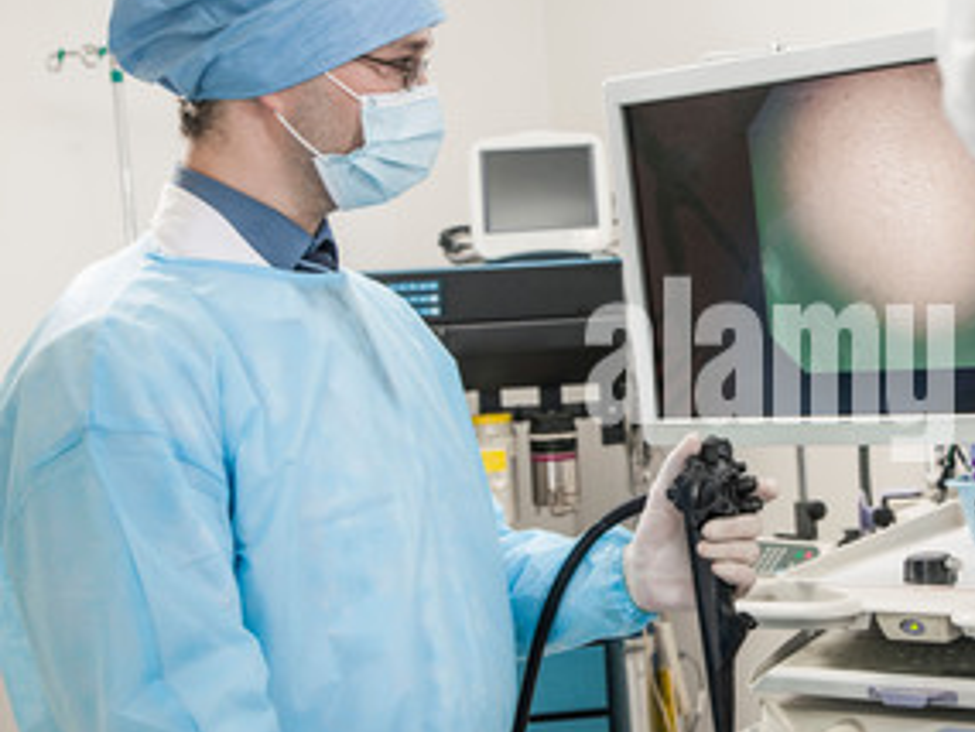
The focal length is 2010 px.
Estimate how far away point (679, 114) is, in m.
2.133
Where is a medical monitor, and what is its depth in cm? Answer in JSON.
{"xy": [812, 254], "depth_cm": 210.6}
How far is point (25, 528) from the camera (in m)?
1.683
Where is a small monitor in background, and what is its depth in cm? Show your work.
Position in the image: (542, 196)
Opposite edges: (473, 196), (607, 196)
Span in the image = 607 - 473 = 134 px
Actual span: about 21.5 cm
Distance from the camera = focal length * actual span / span in the image = 2010 * 21.5 / 134 = 322.5 cm
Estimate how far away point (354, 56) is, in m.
1.921
